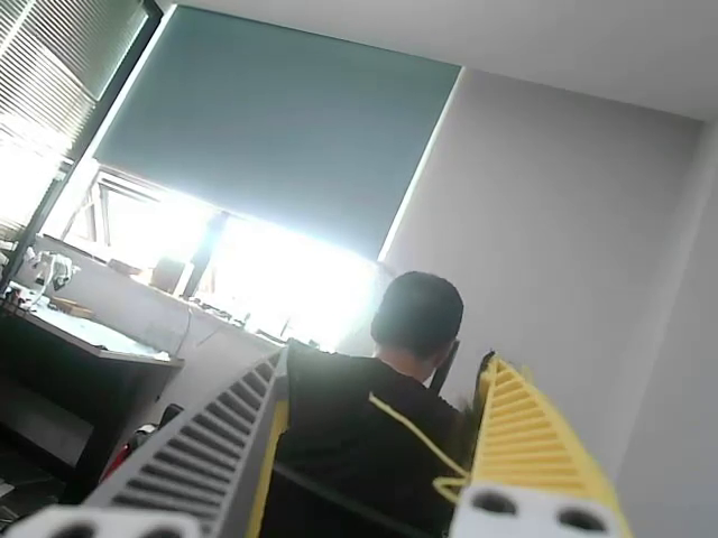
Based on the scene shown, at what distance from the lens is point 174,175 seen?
205.6 cm

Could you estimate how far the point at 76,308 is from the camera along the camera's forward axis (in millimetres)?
2073

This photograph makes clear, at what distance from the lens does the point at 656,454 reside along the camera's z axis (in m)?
1.36

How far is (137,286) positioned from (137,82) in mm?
875

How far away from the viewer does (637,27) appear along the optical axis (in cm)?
137.8

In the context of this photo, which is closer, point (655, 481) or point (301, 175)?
point (655, 481)

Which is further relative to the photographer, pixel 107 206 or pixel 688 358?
pixel 107 206

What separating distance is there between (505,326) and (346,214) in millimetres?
673

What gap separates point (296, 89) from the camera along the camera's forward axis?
2020 millimetres

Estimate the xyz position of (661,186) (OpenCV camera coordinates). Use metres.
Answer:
(0.995, -0.241, 1.621)

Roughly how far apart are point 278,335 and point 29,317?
85.5 cm

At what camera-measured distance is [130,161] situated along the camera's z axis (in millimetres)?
2118

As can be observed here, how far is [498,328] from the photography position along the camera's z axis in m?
1.64

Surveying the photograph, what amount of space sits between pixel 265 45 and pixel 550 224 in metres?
1.33

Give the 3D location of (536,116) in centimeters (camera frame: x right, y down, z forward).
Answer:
(65.8, -50.9, 177.5)

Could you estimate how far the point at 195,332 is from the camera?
2.04m

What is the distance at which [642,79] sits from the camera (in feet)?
5.10

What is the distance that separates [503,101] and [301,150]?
29.75 inches

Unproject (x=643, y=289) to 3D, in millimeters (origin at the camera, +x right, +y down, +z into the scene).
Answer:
(901, 82, 1558)

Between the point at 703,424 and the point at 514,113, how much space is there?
3.634 feet

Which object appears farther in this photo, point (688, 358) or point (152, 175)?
point (152, 175)
